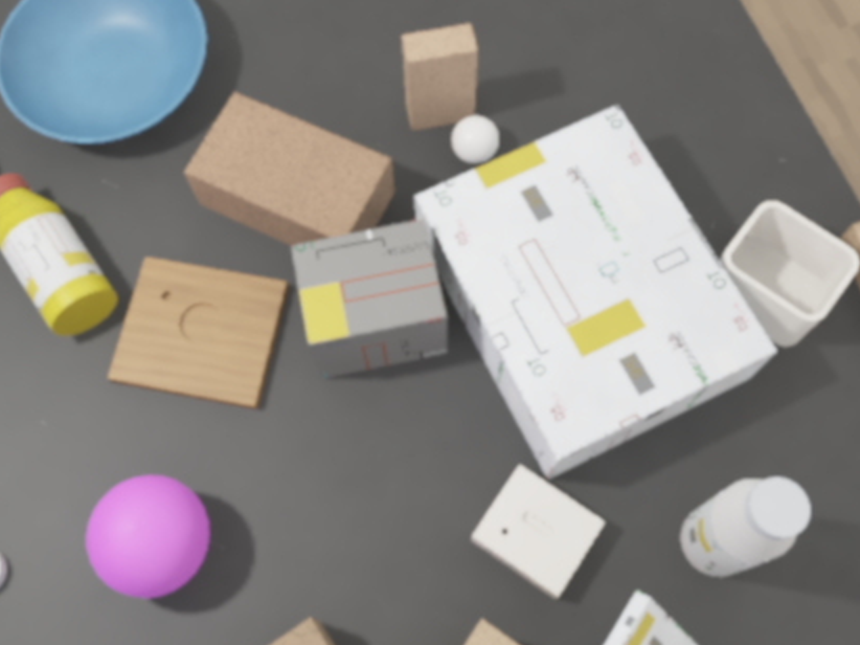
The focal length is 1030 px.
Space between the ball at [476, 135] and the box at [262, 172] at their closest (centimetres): 5.1cm
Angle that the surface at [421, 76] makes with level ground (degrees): 90 deg
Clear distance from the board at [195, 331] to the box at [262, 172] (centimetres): 2.8cm
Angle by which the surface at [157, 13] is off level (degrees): 41 deg
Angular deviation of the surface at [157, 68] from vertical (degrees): 87 deg
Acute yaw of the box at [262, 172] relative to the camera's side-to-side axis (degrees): 26 deg
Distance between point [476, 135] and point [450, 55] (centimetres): 6.7cm
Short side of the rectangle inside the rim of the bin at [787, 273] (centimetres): 5.4cm
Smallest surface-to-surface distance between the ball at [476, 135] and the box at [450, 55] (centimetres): 0.9cm
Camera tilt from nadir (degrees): 19 deg
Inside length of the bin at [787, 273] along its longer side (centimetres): 6.6cm
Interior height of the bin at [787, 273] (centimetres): 5.0cm
